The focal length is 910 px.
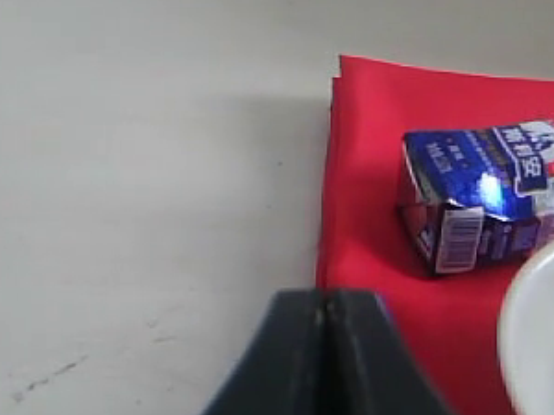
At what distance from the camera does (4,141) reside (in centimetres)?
43.8

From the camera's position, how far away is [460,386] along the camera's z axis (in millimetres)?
321

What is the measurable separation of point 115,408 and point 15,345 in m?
0.049

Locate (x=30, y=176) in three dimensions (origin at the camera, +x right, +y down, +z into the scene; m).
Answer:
(-0.111, -0.015, 0.418)

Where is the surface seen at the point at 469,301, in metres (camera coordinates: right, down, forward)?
(0.074, 0.036, 0.348)

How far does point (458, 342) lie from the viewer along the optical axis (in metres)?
0.334

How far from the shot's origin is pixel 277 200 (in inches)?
15.86

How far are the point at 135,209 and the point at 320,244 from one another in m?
0.084

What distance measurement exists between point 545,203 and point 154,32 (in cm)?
26.3

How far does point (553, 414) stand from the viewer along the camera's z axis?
11.96 inches

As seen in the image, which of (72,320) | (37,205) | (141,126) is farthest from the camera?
(141,126)

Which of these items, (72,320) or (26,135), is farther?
(26,135)

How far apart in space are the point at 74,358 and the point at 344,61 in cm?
18.9

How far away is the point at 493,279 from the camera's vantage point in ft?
1.171

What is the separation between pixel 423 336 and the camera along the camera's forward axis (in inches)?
13.16

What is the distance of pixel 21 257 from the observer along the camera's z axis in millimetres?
380

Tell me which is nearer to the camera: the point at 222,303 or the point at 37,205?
the point at 222,303

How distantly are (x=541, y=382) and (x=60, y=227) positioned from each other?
0.206 meters

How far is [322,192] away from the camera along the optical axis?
406 millimetres

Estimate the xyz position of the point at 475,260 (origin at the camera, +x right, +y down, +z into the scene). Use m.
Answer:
(0.077, 0.021, 0.354)

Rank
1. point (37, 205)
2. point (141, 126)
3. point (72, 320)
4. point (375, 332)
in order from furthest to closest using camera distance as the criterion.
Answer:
point (141, 126), point (37, 205), point (72, 320), point (375, 332)
